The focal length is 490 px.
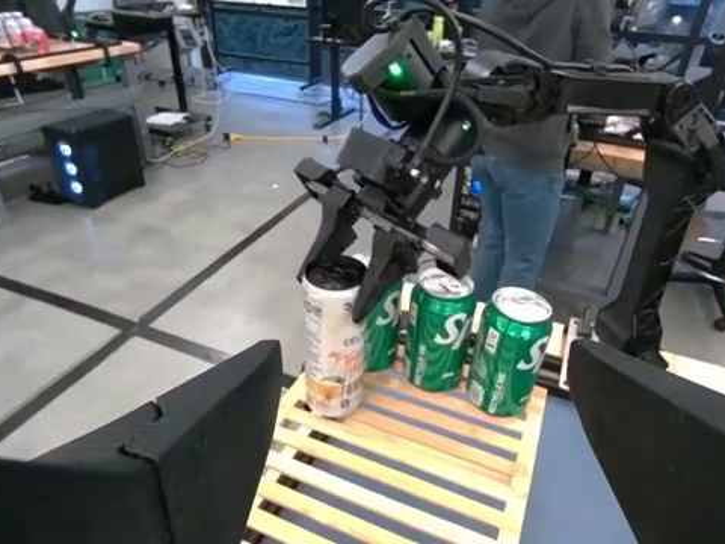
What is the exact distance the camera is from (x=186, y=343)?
193.9 centimetres

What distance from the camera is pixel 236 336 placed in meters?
1.992

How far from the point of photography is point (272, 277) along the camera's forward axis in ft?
7.763

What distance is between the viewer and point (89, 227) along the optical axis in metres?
2.765

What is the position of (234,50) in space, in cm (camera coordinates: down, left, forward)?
(-219.3, 126.3, 488.9)

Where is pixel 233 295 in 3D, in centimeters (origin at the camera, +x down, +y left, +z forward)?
(10.6, 58.2, 223.2)

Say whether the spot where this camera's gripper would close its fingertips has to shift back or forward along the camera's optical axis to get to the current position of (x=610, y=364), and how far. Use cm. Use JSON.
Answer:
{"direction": "back", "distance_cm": 2.1}

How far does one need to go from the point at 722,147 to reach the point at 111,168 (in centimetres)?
313.3

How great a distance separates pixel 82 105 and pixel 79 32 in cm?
46.9

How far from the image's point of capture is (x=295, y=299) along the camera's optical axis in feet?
7.263

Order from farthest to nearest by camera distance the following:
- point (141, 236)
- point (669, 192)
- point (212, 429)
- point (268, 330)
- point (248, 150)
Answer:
point (248, 150) → point (141, 236) → point (268, 330) → point (669, 192) → point (212, 429)

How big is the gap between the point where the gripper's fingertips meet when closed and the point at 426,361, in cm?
38.9

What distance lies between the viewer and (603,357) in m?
0.091

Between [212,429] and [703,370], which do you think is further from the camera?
[703,370]

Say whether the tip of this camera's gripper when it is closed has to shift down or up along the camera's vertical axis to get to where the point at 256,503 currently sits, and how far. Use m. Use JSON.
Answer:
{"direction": "down", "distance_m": 0.173}

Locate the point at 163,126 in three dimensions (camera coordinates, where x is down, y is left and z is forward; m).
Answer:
(-1.088, 1.482, 3.700)

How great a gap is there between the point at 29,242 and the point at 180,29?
2.123 m

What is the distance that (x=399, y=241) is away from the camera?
0.403 metres

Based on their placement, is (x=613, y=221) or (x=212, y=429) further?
(x=613, y=221)

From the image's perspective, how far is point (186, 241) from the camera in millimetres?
2657

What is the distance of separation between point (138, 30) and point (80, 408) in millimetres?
2846

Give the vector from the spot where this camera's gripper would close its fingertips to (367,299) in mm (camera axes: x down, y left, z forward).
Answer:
(3, 10, 294)

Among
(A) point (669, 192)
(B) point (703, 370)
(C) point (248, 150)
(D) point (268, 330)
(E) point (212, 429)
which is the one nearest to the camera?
(E) point (212, 429)

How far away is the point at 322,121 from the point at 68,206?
226.1 cm

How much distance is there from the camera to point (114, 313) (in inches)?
82.25

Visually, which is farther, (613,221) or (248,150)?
(248,150)

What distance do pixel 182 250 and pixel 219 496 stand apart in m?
2.665
